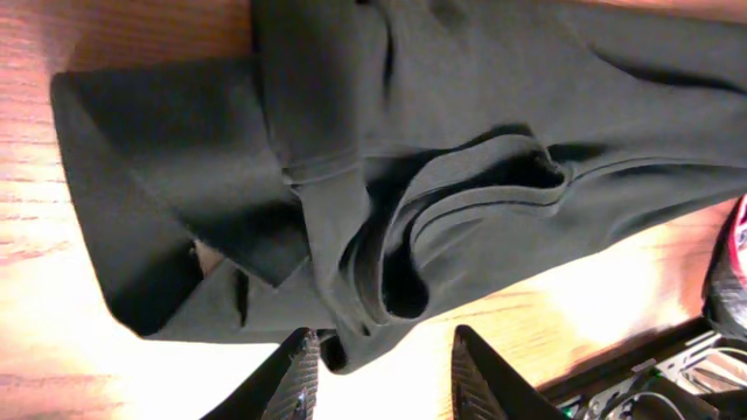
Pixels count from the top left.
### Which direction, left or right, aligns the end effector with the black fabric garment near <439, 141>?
right

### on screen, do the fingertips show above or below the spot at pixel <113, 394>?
above

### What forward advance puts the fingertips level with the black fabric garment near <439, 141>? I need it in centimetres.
12.3

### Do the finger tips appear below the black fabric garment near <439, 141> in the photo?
yes

